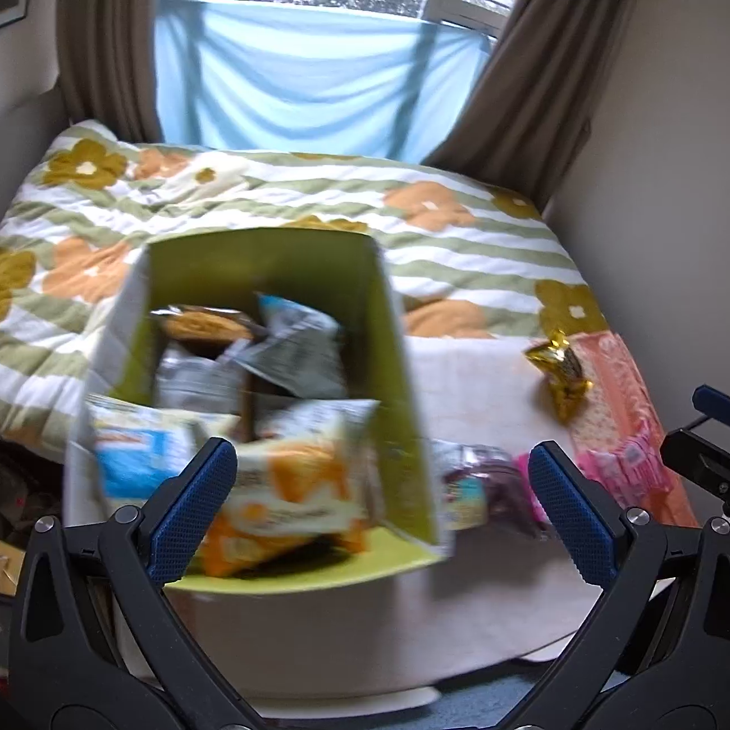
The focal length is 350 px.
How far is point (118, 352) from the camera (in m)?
0.24
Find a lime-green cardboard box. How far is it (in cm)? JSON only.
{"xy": [332, 272], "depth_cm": 36.8}
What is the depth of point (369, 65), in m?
1.04
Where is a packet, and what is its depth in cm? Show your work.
Location: (298, 356)
Endpoints: (286, 389), (317, 310)
Size in pixels = √((317 - 286)² + (389 - 310)²) = 85 px
Physical size ≈ 7.6 cm
Distance from the camera = focal length · physical size / size in pixels = 350 · 7.6 / 85 = 31.3 cm
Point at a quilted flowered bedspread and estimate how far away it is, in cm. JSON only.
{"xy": [475, 262], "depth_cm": 88.8}
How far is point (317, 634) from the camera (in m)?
0.22
